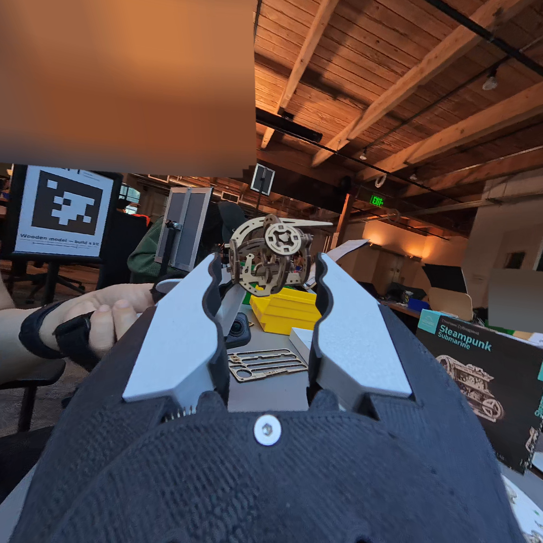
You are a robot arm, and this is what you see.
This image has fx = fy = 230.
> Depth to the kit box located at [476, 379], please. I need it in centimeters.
36.4 centimetres
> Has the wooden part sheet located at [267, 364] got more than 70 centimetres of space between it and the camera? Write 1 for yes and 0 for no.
0
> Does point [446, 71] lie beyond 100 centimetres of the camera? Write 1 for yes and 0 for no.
1
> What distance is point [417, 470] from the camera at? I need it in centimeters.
4.4 centimetres
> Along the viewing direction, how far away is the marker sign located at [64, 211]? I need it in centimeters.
65.8 centimetres
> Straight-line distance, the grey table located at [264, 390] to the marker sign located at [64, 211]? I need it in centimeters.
75.2 centimetres
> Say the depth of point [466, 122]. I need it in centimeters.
316.0 centimetres
